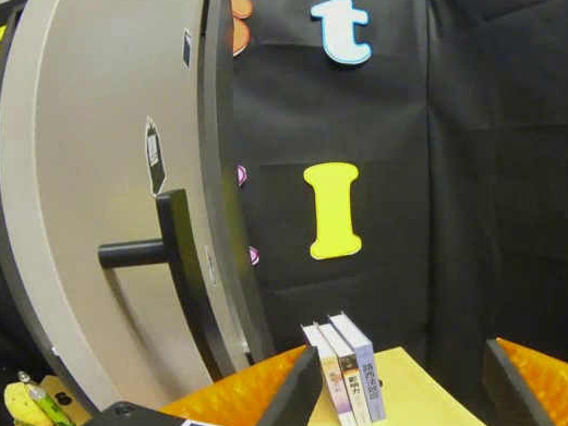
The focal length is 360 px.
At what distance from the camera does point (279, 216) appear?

1009 millimeters

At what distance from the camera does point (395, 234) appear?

1059 millimeters

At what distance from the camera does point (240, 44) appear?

913 millimeters

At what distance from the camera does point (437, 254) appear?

1074 millimeters

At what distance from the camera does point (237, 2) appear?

888 millimeters

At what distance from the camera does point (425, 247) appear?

1079 millimeters

